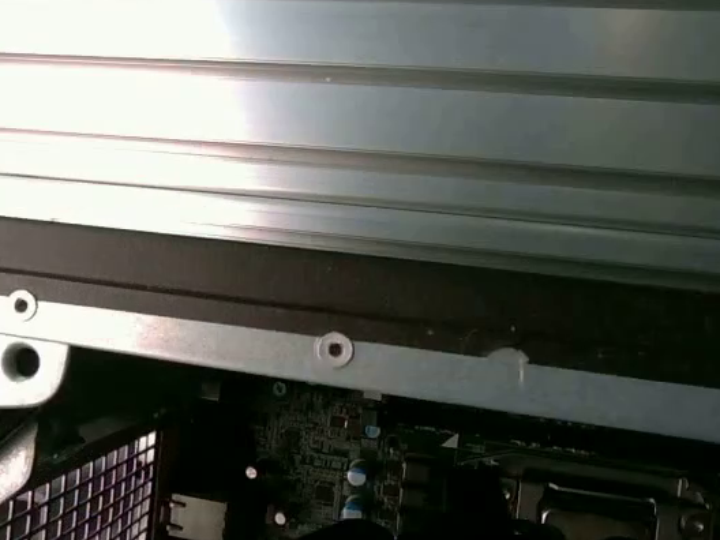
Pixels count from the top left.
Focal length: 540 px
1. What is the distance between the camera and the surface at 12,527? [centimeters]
approximately 12.9 centimeters
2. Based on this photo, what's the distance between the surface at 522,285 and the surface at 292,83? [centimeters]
approximately 20.6 centimeters
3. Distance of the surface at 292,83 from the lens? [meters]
approximately 0.250 meters
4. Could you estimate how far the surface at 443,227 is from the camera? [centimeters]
approximately 23.8 centimeters
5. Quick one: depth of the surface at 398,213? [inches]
approximately 9.5 inches
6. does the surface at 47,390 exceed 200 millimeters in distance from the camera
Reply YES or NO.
NO
